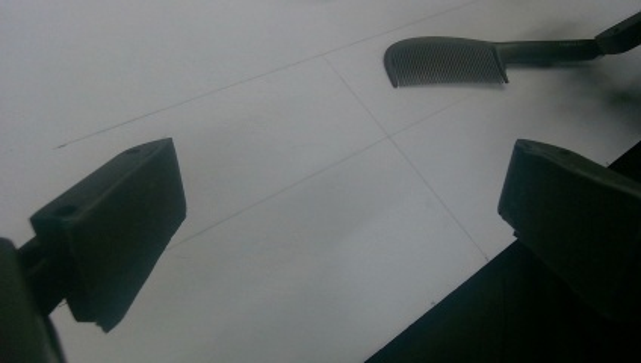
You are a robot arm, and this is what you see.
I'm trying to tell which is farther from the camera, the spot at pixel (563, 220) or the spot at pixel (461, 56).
spot at pixel (461, 56)
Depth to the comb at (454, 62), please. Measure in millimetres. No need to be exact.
288
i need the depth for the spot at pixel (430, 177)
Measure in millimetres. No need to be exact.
233
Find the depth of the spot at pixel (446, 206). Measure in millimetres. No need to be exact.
224
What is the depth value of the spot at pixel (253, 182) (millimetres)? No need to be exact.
211
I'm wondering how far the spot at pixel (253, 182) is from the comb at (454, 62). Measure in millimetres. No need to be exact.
208
